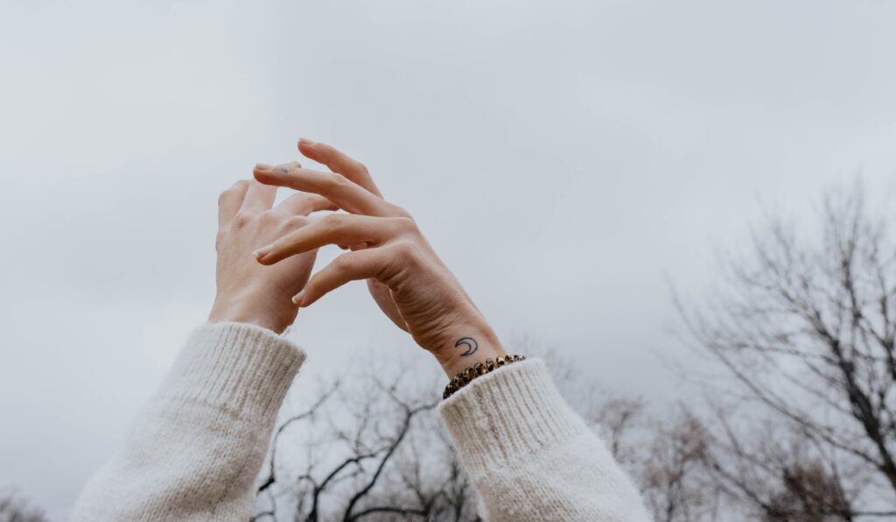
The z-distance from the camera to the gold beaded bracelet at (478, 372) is 20.9 inches.
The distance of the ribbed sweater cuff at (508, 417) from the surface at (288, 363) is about 5.7 inches.
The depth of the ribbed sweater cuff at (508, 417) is 20.2 inches.
